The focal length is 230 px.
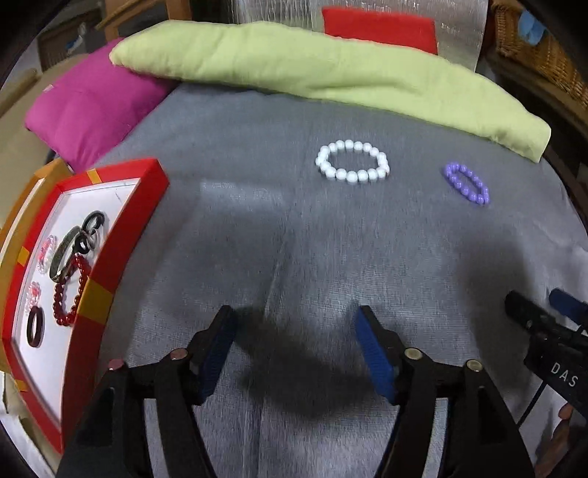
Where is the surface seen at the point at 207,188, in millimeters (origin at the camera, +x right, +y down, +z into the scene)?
(-74, -55, 178)

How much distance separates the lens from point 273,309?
12.3cm

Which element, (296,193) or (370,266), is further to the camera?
(296,193)

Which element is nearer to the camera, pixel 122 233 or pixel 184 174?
pixel 122 233

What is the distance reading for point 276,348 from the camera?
0.111 m

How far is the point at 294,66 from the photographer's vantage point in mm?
236

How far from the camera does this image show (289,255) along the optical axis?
0.465 feet

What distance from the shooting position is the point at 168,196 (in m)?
0.175

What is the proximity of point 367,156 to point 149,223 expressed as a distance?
0.207 metres

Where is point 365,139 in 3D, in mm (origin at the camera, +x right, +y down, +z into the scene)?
(77, -121, 213)

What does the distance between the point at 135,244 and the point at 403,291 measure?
0.195 meters

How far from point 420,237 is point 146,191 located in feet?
0.700

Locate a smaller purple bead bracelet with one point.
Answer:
[467, 183]

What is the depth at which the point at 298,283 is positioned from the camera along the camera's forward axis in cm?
13.1

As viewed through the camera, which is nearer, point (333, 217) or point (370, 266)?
point (370, 266)

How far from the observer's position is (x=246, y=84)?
276mm

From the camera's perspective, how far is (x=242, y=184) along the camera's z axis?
17.9cm

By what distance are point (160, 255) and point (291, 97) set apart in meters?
0.292

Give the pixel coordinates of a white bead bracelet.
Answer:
(352, 162)
